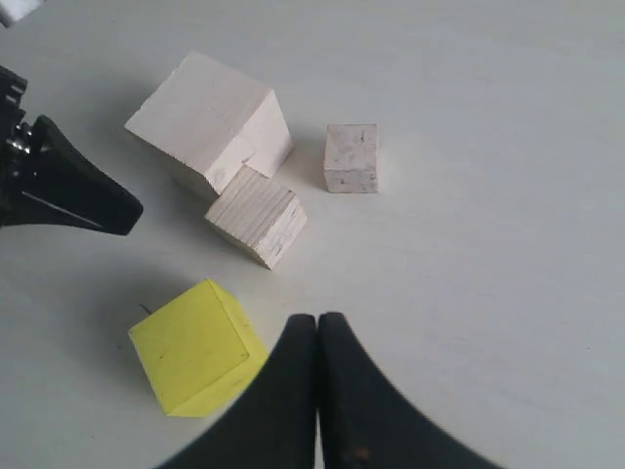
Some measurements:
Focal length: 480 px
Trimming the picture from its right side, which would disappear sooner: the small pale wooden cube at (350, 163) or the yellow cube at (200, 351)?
The small pale wooden cube.
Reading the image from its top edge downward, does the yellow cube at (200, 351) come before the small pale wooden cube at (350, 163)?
No.
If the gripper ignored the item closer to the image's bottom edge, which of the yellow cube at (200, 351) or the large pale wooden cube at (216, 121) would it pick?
The large pale wooden cube.
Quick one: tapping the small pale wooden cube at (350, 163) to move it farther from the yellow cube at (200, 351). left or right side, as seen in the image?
Left.
